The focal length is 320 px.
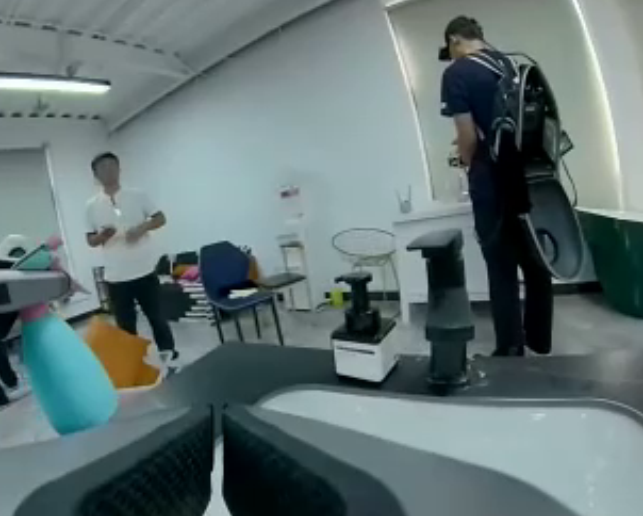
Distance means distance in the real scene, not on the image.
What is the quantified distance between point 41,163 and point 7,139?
1.821 ft

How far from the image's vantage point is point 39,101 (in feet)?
8.007

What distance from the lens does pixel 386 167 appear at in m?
2.820

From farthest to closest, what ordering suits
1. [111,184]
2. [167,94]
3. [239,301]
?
1. [167,94]
2. [239,301]
3. [111,184]

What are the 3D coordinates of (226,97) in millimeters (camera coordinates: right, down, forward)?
(-952, -1771, 3162)

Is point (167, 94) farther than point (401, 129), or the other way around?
point (167, 94)

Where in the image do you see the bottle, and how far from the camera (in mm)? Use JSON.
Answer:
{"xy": [67, 374], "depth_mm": 241}

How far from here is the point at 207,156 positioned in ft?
11.228

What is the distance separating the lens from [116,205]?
69.26 inches

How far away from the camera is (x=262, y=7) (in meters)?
2.585

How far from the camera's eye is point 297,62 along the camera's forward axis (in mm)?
2831

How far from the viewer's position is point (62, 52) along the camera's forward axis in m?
1.786

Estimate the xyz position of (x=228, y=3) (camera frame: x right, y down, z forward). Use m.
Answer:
(-0.683, -2.310, 2.348)

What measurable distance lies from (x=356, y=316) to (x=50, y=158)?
4636 mm

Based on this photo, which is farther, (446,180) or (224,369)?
(446,180)

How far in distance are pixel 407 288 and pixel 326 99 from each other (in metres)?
1.798

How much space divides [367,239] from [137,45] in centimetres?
295.1

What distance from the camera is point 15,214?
2.753 m
